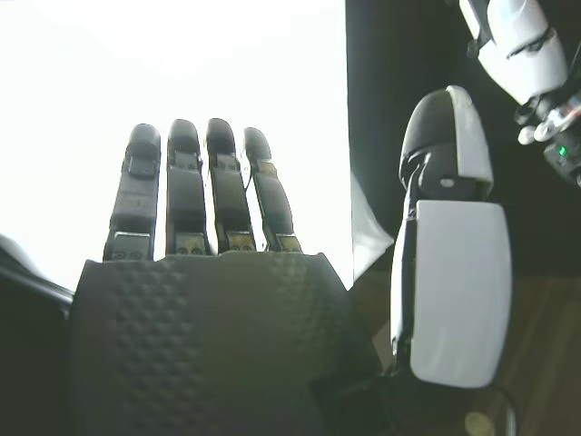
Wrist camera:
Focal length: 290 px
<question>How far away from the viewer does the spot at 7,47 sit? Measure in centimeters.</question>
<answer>It's about 25.9 cm away.</answer>
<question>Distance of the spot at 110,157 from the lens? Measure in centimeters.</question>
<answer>About 34.6 cm from the camera.</answer>
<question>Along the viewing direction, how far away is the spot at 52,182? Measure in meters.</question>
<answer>It's 0.318 m away.</answer>
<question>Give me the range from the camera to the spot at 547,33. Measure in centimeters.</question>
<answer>Estimated at 22.5 cm.</answer>
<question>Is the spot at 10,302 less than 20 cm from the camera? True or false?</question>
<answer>False</answer>
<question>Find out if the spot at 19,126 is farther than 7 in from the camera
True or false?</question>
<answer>True</answer>
